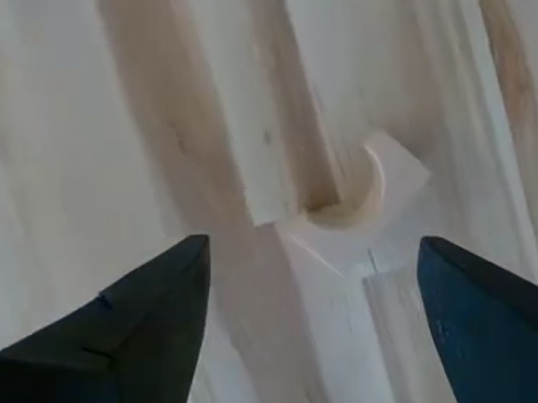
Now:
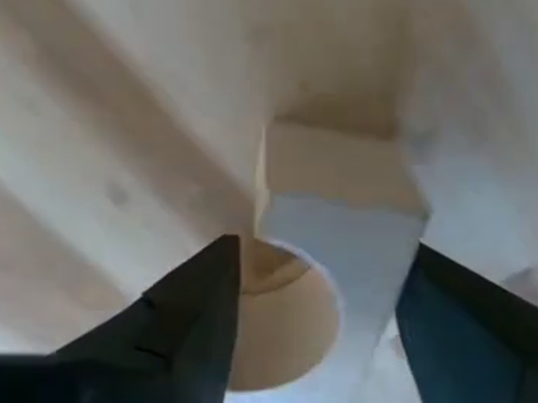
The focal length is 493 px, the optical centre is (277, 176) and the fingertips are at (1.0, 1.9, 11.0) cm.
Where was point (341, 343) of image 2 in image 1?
[380, 211]
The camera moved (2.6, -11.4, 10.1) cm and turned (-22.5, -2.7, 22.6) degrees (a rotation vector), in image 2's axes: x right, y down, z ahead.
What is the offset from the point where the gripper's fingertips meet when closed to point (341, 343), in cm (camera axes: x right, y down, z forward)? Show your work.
Same point in image 1: (380, 211)
Lens distortion: small
With the camera's turn undone = (380, 211) rotated by (22.5, 2.7, -22.6) degrees = (378, -36)
Disparity in y = -36 - 343 = -379 px
Pixels from centre = -36 - 176 = -212 px
Depth = (focal length * move down - pixels from centre * move ahead) / disparity = (493 * (-11.4) - (-212) * 10.1) / (-379) = (-5620.2 - (-2141.2)) / (-379) = -3479 / (-379) = 9.2 cm
Right of the camera = (x - centre x) * depth / focal length = (341 - 277) * 9.2 / 493 = 1.2 cm
Down from the camera = (y - centre y) * depth / focal length = (343 - 176) * 9.2 / 493 = 3.1 cm
From the fingertips = (right, down, depth) - fingertips = (1.2, 3.1, 9.2) - (1.0, 1.9, 11.0) = (0.2, 1.2, -1.8) cm
Between the fingers? yes
